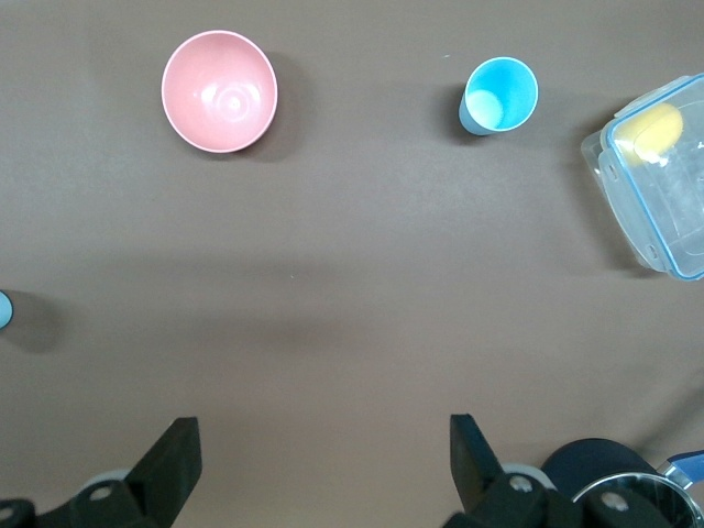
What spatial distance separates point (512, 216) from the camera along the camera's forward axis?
54.2 cm

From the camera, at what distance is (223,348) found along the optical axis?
57.7cm

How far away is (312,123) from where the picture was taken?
0.538 meters

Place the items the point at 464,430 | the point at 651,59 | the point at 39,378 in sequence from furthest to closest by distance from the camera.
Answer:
the point at 39,378 > the point at 651,59 > the point at 464,430

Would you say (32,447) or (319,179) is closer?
(319,179)

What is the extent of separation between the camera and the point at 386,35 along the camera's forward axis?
52.2cm

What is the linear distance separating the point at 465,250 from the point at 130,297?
453 mm

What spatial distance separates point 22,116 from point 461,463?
676 millimetres

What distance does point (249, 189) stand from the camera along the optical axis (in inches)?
21.68

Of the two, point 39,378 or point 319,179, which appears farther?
point 39,378

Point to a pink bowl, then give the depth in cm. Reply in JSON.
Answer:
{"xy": [220, 89], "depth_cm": 52.9}

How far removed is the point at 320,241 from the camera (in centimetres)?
55.5

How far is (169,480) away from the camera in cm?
12.4

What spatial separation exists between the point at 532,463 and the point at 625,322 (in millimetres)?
228

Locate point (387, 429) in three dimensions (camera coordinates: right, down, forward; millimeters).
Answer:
(45, 225, 583)

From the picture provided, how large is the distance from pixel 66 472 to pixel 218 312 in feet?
1.092

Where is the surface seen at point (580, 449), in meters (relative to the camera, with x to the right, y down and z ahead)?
(0.298, 0.243, 0.557)

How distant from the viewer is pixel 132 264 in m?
0.568
